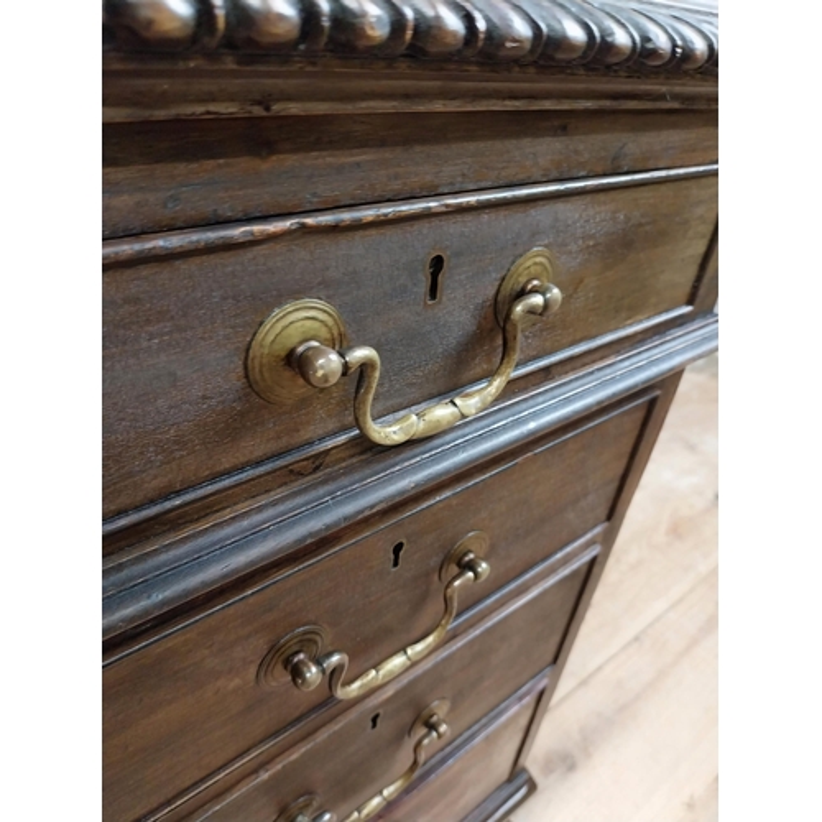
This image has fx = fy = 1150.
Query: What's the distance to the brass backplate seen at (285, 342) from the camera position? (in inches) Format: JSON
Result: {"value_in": 15.5}
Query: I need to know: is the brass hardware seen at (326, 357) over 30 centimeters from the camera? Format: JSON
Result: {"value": true}
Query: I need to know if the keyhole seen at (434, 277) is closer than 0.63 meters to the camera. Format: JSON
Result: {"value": true}
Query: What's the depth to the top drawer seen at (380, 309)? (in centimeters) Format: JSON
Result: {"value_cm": 42.1}
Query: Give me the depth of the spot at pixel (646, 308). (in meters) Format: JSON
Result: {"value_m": 0.557}
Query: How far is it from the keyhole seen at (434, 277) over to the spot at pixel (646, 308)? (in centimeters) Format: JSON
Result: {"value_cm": 16.1}
